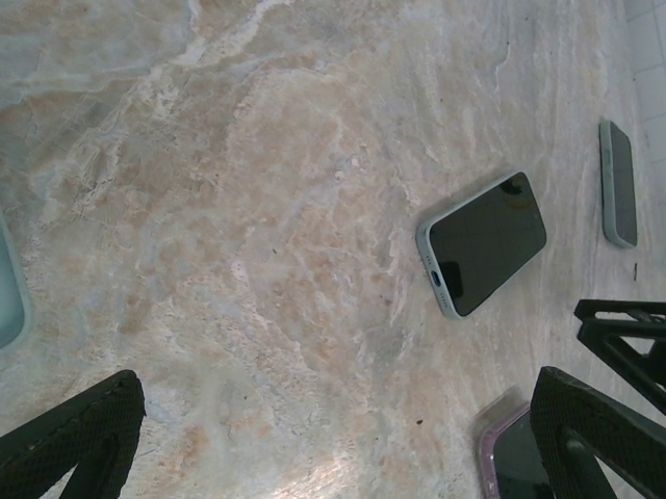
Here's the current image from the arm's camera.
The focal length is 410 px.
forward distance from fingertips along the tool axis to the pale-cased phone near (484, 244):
20.2 centimetres
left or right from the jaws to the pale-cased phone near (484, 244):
right
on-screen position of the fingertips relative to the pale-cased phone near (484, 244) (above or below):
below
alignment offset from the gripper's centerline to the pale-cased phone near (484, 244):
right: 11.1 centimetres, down: 6.2 centimetres
